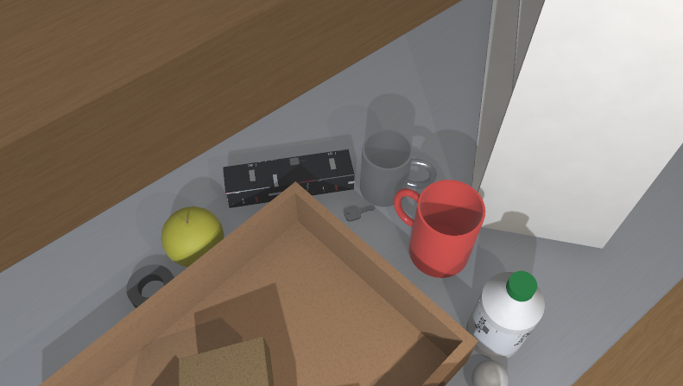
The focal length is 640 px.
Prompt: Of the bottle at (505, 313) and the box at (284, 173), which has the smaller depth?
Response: The closer one is the bottle.

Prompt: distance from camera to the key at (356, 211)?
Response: The key at (356, 211) sits about 881 millimetres away.

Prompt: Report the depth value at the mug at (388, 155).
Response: I'd estimate 896 millimetres.

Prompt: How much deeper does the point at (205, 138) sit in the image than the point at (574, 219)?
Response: I'd say 1239 millimetres.

